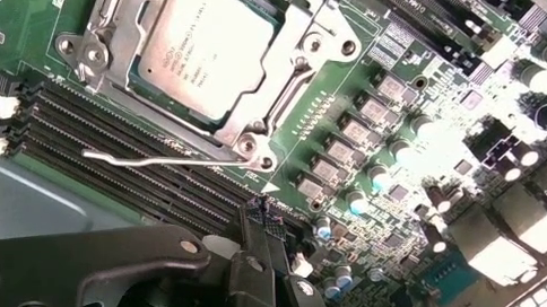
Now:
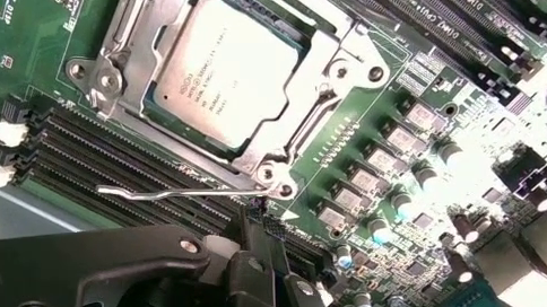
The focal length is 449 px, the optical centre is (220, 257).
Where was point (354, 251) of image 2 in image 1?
[333, 223]
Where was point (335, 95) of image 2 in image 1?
[309, 68]
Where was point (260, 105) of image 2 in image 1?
[239, 78]
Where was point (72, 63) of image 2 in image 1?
[62, 39]
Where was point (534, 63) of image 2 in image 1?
[494, 35]
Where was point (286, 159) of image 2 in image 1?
[265, 131]
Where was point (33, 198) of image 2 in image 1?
[25, 171]
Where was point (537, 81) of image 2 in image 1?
[498, 53]
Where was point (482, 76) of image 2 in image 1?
[448, 49]
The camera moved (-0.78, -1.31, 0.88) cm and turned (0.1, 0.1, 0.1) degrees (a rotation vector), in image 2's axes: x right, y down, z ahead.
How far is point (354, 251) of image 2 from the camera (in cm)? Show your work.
Match in image 1: (333, 223)
Lens distortion: small
With the camera's turn undone = (333, 223) rotated by (-0.1, -0.1, -0.1) degrees = (332, 224)
Disparity in y = 224 - 251 = -27 px
Pixels from centre = 224 - 257 = -33 px
Depth = (focal length * move down - pixels from centre * move ahead) / disparity = (449 * (-1.31) - (-33) * 0.88) / (-27) = (-588.19 - (-29.04)) / (-27) = -559.15 / (-27) = 20.7 cm
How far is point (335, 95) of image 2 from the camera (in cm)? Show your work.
Match in image 1: (309, 68)
Lens distortion: small
With the camera's turn undone = (309, 68) rotated by (-0.1, -0.1, -0.1) degrees = (308, 69)
Disparity in x = 308 - 335 = -27 px
Pixels from centre = 308 - 220 = 88 px
Depth = (focal length * move right - pixels from centre * move ahead) / disparity = (449 * (-0.78) - 88 * 0.88) / (-27) = (-350.22 - 77.44) / (-27) = -427.66 / (-27) = 15.8 cm
